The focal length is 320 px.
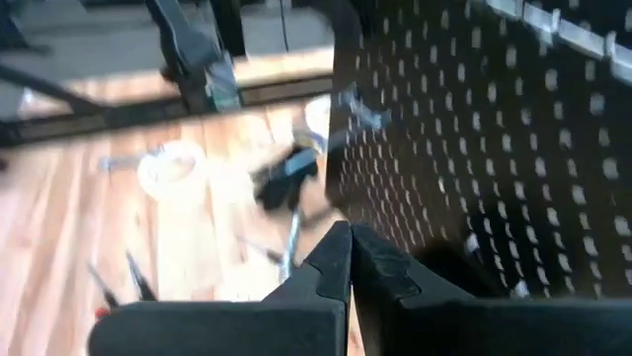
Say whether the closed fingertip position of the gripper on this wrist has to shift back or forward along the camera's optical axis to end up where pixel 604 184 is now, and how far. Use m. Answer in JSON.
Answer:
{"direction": "forward", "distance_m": 0.072}

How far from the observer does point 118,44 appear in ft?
7.09

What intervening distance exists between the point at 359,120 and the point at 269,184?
0.22 m

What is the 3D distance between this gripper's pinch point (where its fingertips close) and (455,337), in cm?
7.1

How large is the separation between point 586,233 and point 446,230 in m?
0.12

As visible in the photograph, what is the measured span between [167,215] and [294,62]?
0.48 meters

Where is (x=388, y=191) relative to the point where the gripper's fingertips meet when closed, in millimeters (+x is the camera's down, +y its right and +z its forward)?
(-3, 67, 268)

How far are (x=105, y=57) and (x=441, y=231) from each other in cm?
246.7

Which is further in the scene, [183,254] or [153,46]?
[153,46]

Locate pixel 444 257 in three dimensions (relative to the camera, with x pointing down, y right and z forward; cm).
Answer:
(8.0, 12.3, 32.1)

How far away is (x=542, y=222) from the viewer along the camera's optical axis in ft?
0.73

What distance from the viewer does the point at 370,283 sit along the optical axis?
0.08 meters

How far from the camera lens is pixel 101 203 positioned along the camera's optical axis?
531mm

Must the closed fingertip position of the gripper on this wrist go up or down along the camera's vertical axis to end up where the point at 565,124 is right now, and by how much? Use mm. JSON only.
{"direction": "up", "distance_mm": 50}

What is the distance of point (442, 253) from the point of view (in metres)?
0.32

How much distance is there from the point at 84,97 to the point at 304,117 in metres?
0.41

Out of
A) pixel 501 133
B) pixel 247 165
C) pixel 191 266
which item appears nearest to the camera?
pixel 501 133

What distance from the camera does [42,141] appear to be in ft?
1.98

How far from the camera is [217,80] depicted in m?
0.70

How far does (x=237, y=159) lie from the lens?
0.60 metres

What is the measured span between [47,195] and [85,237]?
12.3 cm

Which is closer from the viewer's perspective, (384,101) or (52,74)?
(384,101)

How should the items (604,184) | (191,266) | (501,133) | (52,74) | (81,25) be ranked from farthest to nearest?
(81,25), (52,74), (191,266), (501,133), (604,184)

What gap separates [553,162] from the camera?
0.20m

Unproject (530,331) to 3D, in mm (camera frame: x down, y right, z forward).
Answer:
(17, 23, 35)

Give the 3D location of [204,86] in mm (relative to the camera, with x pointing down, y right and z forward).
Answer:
(-186, -239, 648)

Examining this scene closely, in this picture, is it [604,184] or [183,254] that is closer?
[604,184]
